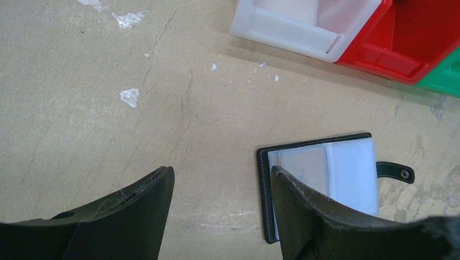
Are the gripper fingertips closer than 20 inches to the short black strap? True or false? True
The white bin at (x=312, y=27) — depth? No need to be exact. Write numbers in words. Nine inches
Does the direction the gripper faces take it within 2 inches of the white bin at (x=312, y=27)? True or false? False
